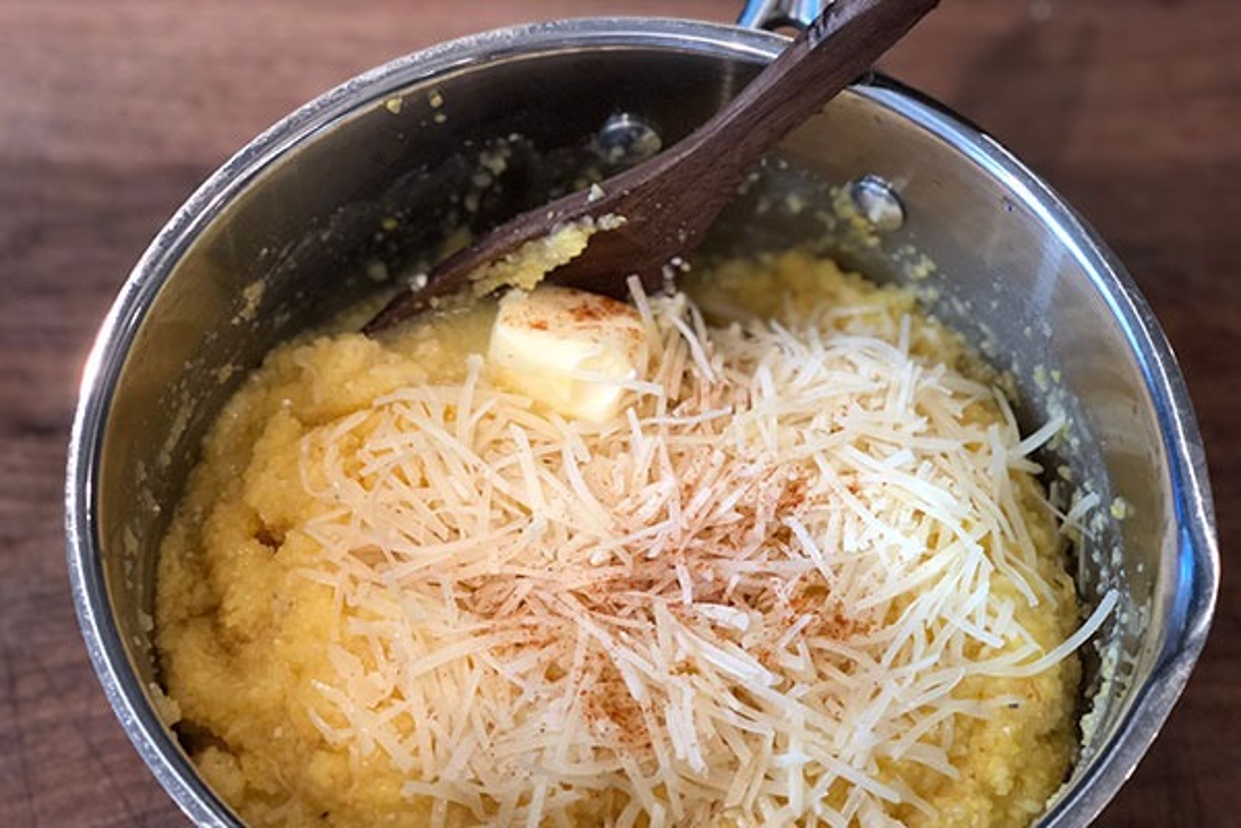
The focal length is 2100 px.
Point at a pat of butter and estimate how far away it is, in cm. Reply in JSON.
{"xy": [567, 350], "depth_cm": 37.5}
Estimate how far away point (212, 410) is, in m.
0.383
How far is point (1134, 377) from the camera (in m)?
0.353
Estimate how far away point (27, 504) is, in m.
0.406
